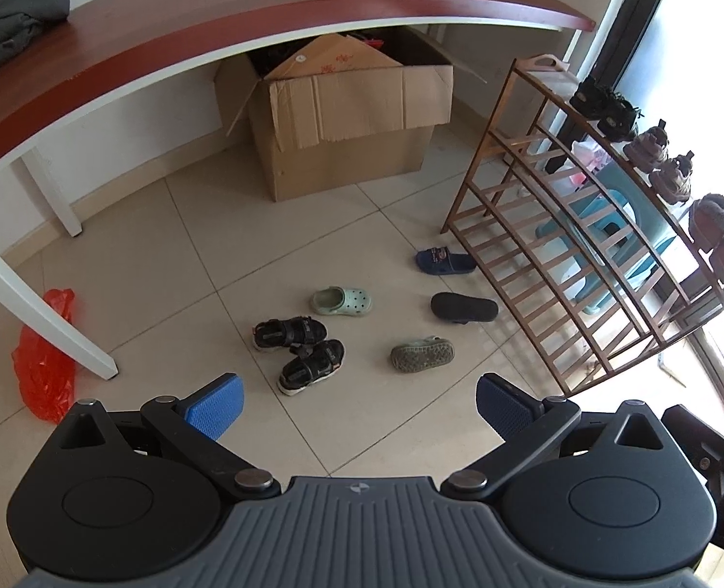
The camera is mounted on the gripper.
[INFO] estimated 3D distance, the shiny pale floor tiles at pixel [198, 261] to pixel [514, 232]: 38.5 inches
[INFO] depth gap the big brown cardboard box at pixel [348, 131] vs the long red-brown tabletop at pixel [158, 33]: 25.4 inches
[INFO] nearer the camera, the wooden shoe rack at pixel [521, 242] or the shiny pale floor tiles at pixel [198, 261]: The wooden shoe rack
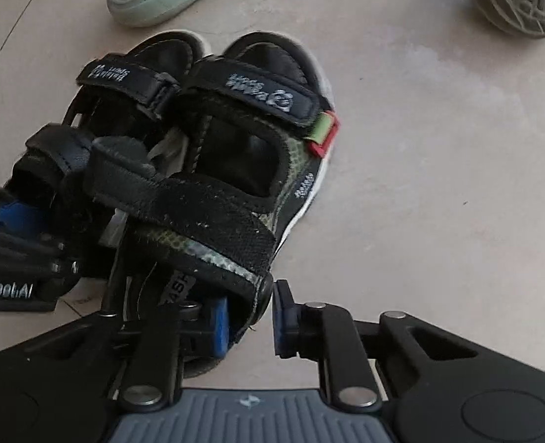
[INFO] estimated 3D distance, pixel [247, 90] to pixel [137, 204]: 2.7 inches
[INFO] nearer the camera, pixel [137, 204] or pixel [316, 324]: Pixel [316, 324]
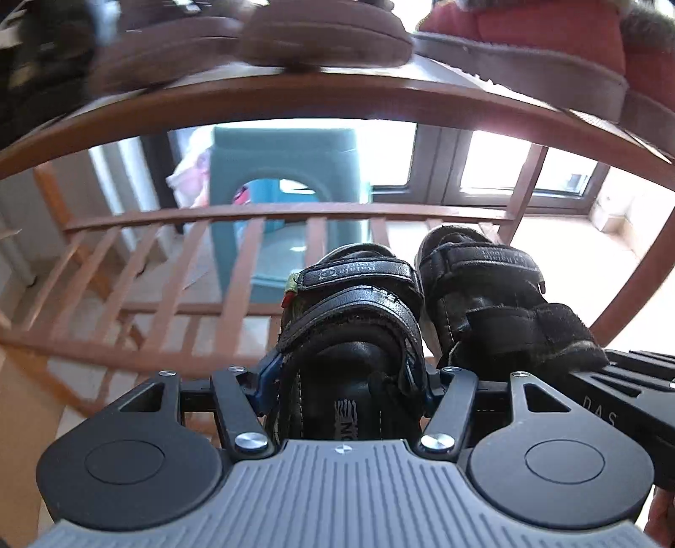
[INFO] estimated 3D distance, the black strap sandal at pixel [359, 312] to the teal plastic stool at pixel [291, 168]: 19.1 inches
[INFO] nearer the camera, the teal plastic stool at pixel [291, 168] or the black strap sandal at pixel [359, 312]: The black strap sandal
